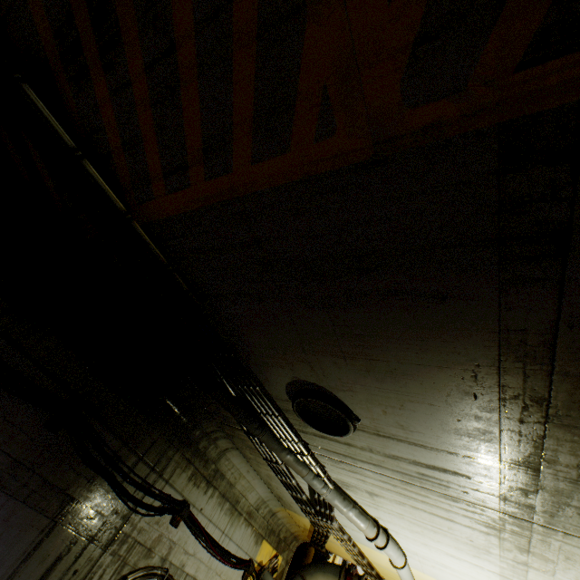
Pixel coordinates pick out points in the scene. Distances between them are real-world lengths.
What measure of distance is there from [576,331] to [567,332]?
4cm

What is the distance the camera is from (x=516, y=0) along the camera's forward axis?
1074mm

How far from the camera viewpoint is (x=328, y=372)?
3021 mm

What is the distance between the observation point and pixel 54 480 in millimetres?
3859

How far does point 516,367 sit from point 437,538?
13.2 feet

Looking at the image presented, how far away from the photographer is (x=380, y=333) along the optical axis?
2.37 metres

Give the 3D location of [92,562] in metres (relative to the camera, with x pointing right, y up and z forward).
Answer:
(-2.85, -3.94, 4.20)

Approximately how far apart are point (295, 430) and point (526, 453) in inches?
107

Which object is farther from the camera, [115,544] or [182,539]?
[182,539]

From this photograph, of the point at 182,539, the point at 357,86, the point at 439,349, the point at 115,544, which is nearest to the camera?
the point at 357,86

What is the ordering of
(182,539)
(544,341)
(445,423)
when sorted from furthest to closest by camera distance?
1. (182,539)
2. (445,423)
3. (544,341)

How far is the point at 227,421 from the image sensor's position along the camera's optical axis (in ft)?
17.6

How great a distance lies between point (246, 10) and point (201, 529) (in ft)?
24.9

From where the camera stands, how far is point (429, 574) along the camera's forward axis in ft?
18.1

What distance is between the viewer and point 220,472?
20.5 ft

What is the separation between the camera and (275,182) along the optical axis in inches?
77.3

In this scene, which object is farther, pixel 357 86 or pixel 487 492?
pixel 487 492

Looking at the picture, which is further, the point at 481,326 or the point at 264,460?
the point at 264,460

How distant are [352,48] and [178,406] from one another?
225 inches

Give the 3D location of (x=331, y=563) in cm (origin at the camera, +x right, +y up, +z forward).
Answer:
(116, -766, 813)

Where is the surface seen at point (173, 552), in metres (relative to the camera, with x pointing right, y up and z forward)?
(-2.11, -4.76, 5.27)

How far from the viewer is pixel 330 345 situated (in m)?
2.74

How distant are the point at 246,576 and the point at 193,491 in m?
3.02
